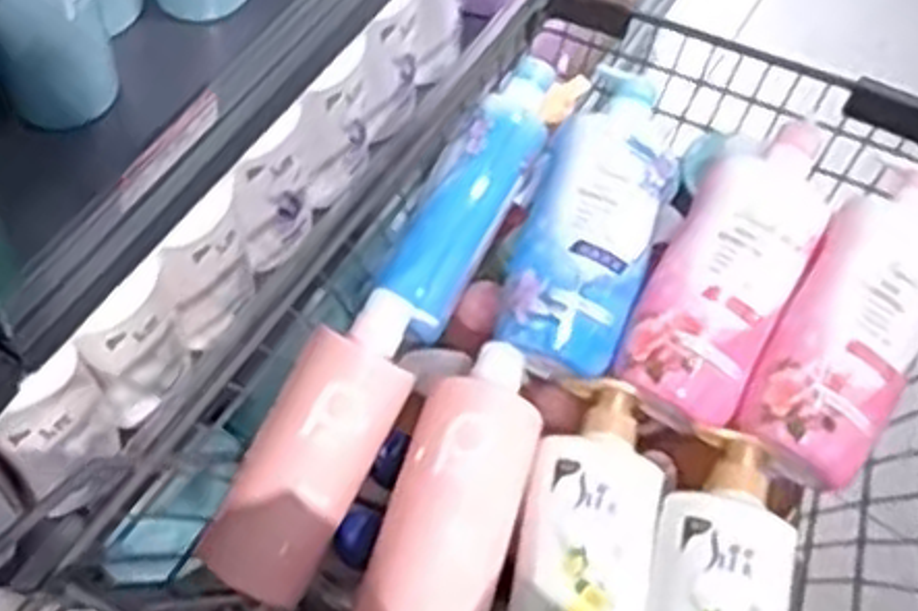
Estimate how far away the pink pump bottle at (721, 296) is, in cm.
82.9
